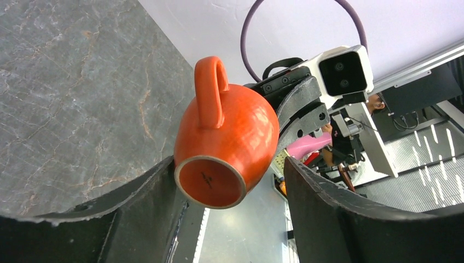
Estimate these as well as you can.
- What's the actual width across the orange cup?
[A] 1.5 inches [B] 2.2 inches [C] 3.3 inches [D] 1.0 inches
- B
